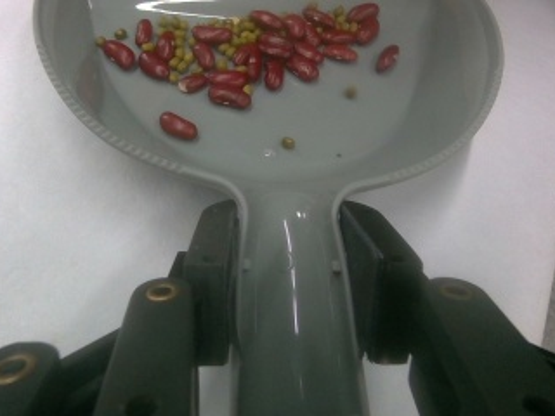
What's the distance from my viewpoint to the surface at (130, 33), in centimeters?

About 16.5 cm.

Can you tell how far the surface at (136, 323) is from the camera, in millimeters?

About 60 mm.

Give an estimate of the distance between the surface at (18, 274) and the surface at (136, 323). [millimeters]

About 83 mm.

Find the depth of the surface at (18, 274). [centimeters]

About 11.6 cm.

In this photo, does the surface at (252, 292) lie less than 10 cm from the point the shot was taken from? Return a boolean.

True

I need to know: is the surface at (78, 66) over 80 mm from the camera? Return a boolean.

True

